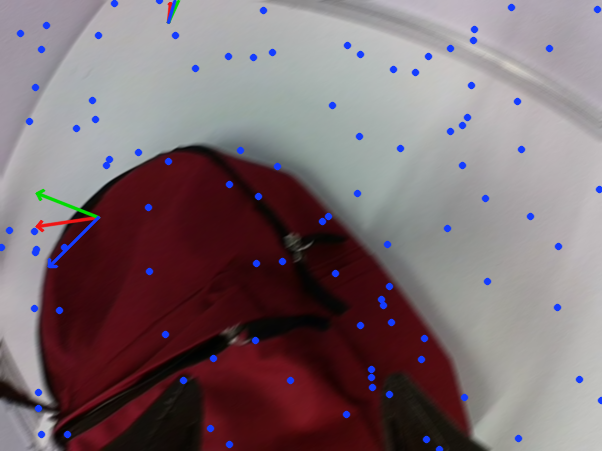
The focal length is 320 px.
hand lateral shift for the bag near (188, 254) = Left: 7.1 centimetres
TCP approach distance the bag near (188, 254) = 11.4 centimetres
